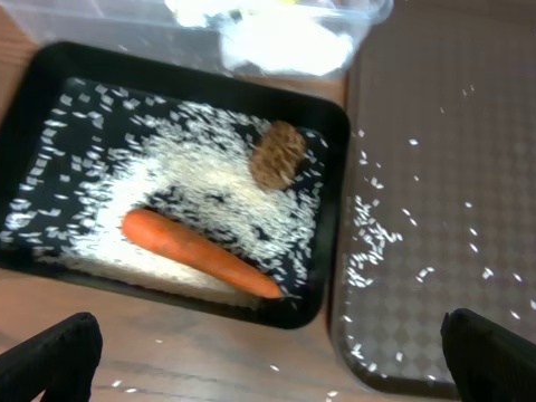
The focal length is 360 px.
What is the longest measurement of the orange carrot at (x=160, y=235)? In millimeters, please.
132 millimeters

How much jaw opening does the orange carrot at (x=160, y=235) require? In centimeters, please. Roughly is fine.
2 centimeters

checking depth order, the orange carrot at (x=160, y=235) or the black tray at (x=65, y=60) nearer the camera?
the orange carrot

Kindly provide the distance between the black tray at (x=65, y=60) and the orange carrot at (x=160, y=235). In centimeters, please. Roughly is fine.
18 centimeters

